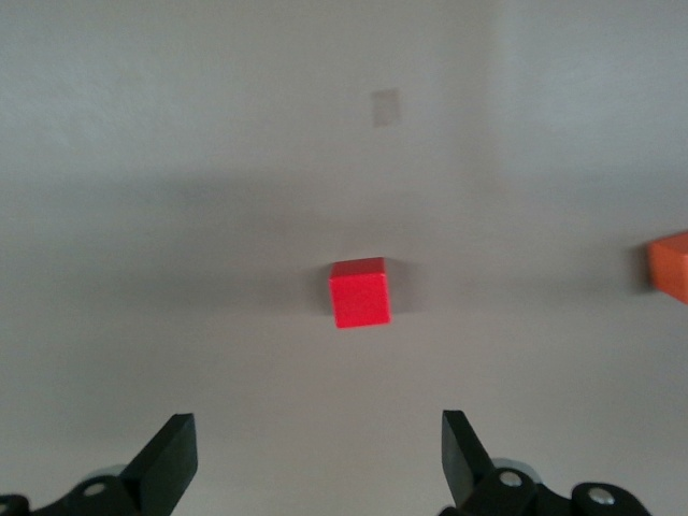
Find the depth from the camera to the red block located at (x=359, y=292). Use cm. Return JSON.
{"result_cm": 36}
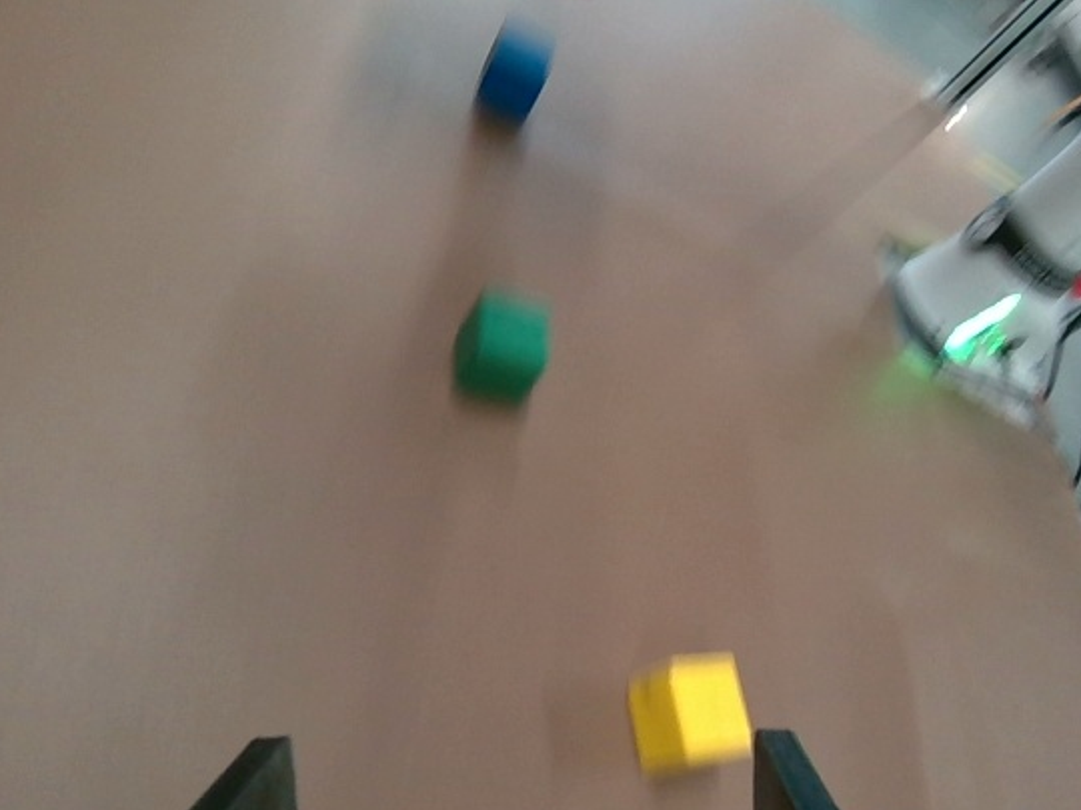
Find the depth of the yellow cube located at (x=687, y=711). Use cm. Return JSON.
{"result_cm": 44}
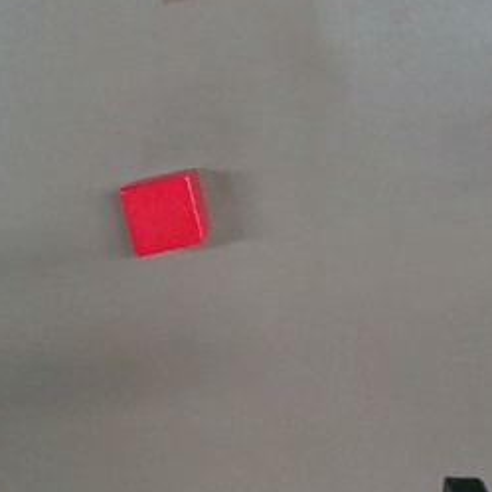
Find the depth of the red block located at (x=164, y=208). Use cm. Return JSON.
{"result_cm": 52}
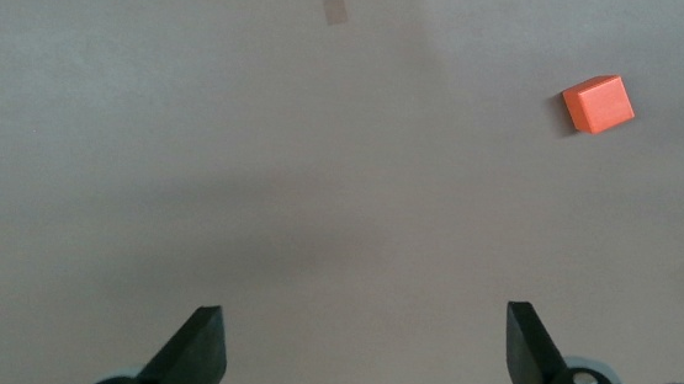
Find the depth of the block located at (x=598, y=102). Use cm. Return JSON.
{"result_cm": 50}
